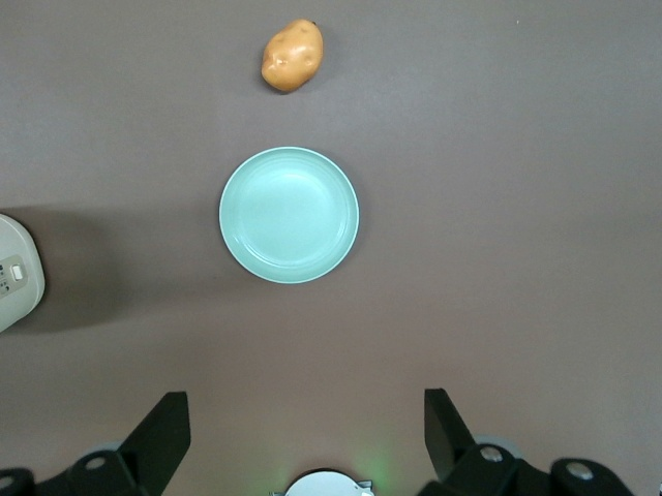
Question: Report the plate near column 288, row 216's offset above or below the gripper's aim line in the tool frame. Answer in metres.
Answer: up 0.045

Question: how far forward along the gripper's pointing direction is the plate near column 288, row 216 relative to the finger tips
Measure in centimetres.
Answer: 43.8

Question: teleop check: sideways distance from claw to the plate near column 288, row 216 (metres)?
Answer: left 0.062

